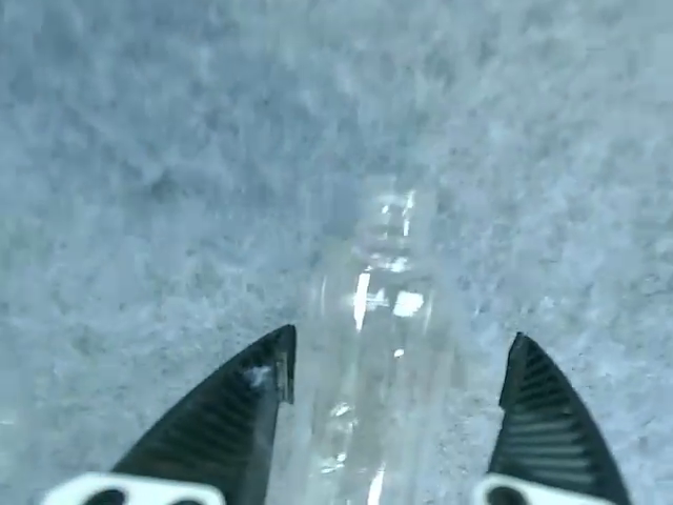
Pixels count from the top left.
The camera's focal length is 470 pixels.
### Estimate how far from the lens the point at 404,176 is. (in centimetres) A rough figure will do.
13

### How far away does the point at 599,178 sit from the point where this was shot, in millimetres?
135

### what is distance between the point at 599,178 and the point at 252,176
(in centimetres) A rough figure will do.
10

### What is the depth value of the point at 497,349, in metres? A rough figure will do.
0.15

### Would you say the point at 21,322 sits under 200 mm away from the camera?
Yes

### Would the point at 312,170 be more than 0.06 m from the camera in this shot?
Yes

